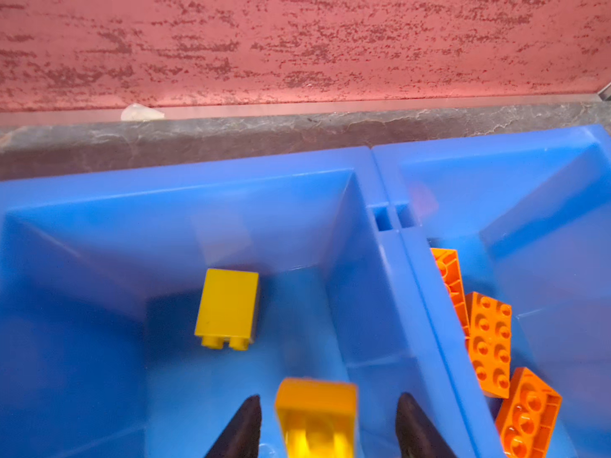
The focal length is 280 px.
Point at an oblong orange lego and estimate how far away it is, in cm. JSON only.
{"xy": [529, 412], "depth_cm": 19.7}
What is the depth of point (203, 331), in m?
0.166
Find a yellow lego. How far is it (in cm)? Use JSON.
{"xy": [227, 312], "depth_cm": 17.1}
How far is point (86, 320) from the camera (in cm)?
13.5
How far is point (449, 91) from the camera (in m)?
0.351
